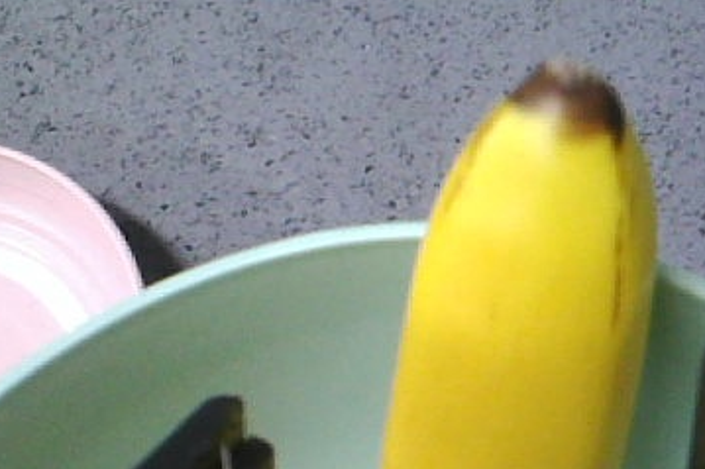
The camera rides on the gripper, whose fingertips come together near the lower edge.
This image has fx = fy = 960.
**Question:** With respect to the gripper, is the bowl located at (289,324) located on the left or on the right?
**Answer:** left

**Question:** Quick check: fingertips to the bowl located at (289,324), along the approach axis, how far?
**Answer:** approx. 60 millimetres

